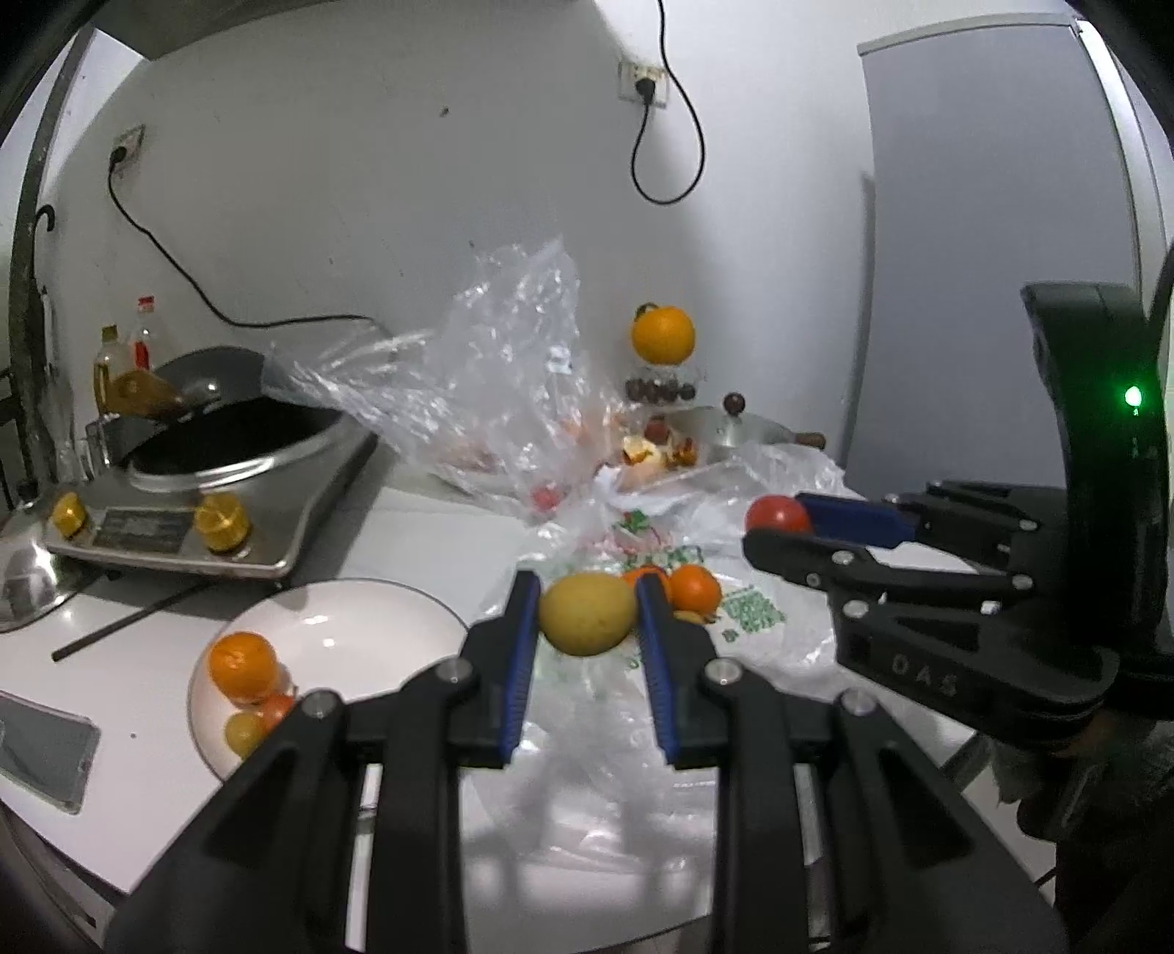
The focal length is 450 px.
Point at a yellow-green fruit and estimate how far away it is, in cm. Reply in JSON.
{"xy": [587, 613], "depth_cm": 10.5}
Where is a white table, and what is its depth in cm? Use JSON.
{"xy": [439, 521], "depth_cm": 42.7}
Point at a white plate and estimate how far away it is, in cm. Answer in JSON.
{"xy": [352, 630], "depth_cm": 25.4}
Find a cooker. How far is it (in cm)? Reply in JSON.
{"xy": [205, 514], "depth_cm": 21.6}
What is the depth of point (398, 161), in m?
0.533
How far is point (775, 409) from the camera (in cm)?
87.9
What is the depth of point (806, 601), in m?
0.319
